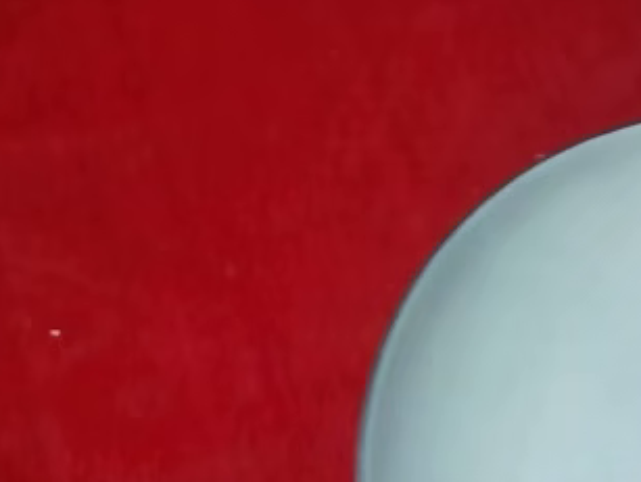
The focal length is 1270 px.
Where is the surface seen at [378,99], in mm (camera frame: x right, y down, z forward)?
(20, -49, 439)

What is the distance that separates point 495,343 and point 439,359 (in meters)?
0.02

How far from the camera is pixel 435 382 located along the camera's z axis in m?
0.38

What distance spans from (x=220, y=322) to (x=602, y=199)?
0.12 m

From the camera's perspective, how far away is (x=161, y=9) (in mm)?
464

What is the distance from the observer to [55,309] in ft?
1.34

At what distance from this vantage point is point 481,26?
1.477 feet

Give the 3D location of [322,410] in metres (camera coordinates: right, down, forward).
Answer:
(0.001, 0.052, 0.385)

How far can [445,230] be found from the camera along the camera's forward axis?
16.20 inches

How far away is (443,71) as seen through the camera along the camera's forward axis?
442 mm

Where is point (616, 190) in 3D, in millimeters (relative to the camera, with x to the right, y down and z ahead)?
(91, -15, 395)

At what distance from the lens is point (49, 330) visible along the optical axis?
0.41m

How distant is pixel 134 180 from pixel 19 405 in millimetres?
86

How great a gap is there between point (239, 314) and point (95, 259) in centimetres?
5.3

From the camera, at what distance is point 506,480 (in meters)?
0.37

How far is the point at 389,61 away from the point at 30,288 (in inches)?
5.75

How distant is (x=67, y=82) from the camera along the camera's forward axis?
451 millimetres

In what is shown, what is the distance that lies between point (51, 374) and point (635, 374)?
0.18m
